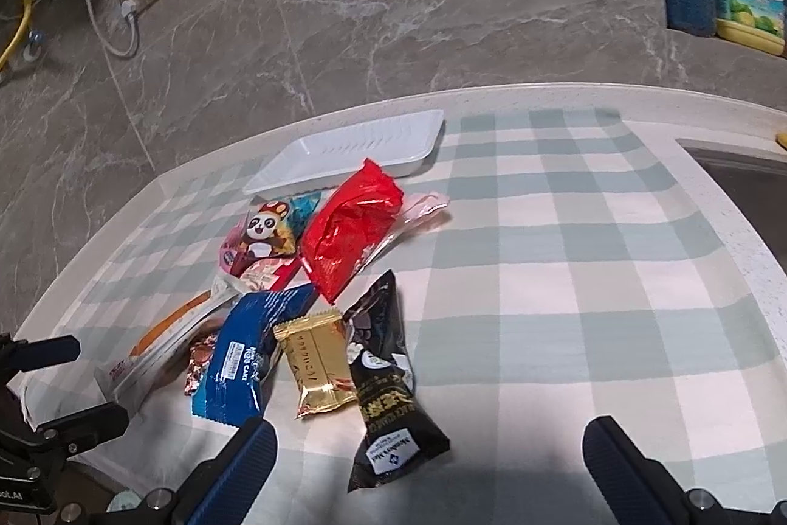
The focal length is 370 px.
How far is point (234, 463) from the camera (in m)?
0.081
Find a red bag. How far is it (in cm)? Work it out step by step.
Location: (361, 210)
Edges: (309, 276), (388, 175)
Span in pixels = sqrt((388 - 309)^2 + (276 - 175)^2) = 128 px
True span: about 10.6 cm
Distance = focal length * true span / span in pixels = 370 * 10.6 / 128 = 30.6 cm
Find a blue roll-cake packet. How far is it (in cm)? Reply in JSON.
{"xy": [230, 395], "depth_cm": 21.6}
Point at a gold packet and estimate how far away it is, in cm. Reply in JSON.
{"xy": [313, 342], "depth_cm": 24.1}
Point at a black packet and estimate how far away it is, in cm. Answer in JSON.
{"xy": [402, 438], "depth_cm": 15.9}
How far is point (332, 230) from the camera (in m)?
0.285
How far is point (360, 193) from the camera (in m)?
0.278
